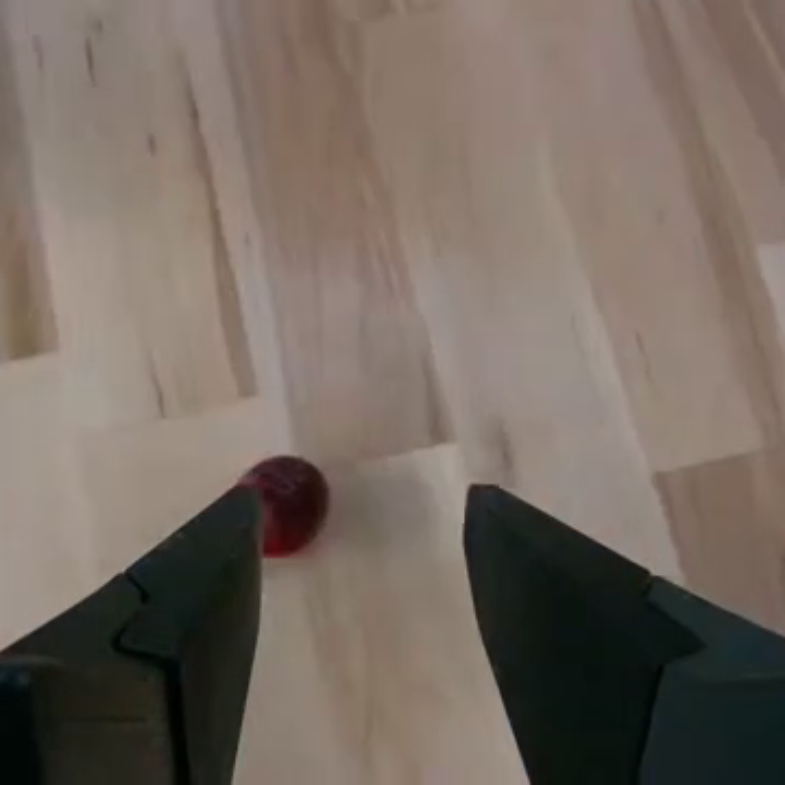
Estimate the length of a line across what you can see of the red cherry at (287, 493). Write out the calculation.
Actual span ≈ 2.0 cm
Edges: (275, 459), (305, 545)
Span in the image = √((305 - 275)² + (545 - 459)²) = 91 px
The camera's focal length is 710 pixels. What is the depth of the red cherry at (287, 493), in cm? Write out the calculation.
Depth = focal length × actual span / span in the image = 710 × 2.0 / 91 = 15.6 cm
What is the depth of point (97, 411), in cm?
17.5
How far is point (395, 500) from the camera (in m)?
0.170
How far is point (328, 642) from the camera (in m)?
0.164
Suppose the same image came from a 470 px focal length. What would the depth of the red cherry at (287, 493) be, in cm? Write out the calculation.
Depth = focal length × actual span / span in the image = 470 × 2.0 / 91 = 10.3 cm
